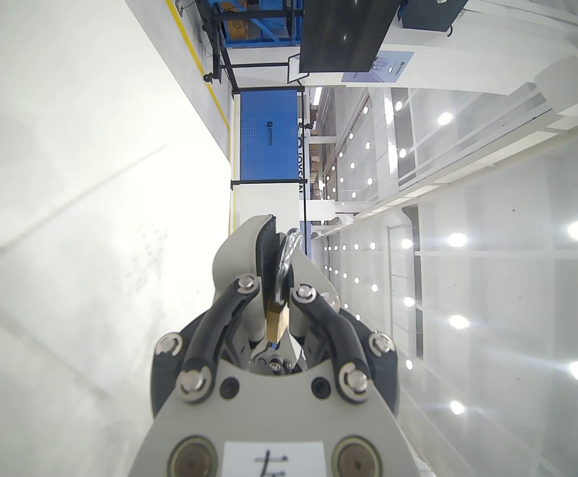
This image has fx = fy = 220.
- viewer distance to the point at 477,109: 15 feet
- viewer distance to the point at 456,195: 18 feet
- viewer distance to the point at 321,210: 29 feet
